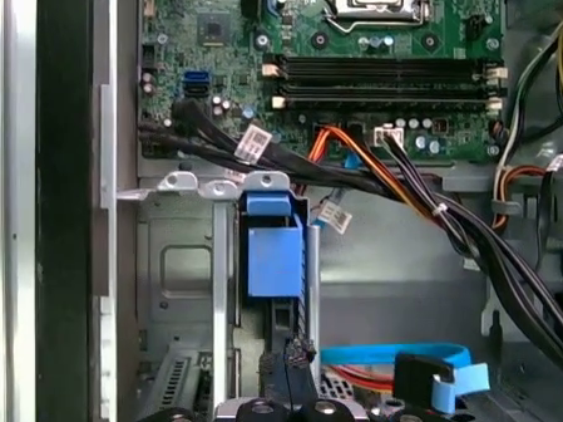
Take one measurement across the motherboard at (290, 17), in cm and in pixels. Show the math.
Physical size ~ 24.3 cm
Edge pixels: (142, 17), (500, 17)
Size in pixels = 500 - 142 = 358 px
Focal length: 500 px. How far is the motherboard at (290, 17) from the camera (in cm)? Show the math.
Depth = focal length * physical size / size in pixels = 500 * 24.3 / 358 = 33.9 cm
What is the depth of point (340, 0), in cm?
32.8
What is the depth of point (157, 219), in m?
0.342
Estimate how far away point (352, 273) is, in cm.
34.9
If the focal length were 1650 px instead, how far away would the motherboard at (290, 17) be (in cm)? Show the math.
Depth = focal length * physical size / size in pixels = 1650 * 24.3 / 358 = 112.0 cm
